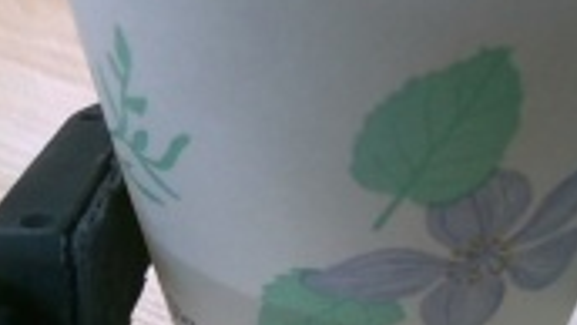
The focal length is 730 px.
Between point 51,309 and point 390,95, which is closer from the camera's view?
point 390,95

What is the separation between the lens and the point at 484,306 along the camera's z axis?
0.227 ft

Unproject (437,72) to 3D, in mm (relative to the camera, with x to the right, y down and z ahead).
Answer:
(10, -6, 48)

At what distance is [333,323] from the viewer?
0.227 feet

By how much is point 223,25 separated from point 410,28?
12 mm

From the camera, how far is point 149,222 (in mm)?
76

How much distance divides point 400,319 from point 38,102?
0.18 m

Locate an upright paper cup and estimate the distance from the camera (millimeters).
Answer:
(397, 55), 47 millimeters

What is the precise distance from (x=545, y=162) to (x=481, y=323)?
0.83 inches

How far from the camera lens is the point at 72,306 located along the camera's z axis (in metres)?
0.07

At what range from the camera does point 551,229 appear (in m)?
0.06

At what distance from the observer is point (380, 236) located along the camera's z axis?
0.06 m

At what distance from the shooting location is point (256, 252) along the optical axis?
65 millimetres

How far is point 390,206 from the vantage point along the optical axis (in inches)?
2.27

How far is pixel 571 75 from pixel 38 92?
0.20 m

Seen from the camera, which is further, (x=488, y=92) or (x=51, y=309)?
(x=51, y=309)

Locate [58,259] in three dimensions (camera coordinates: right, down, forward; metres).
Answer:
(-0.022, 0.009, 0.071)
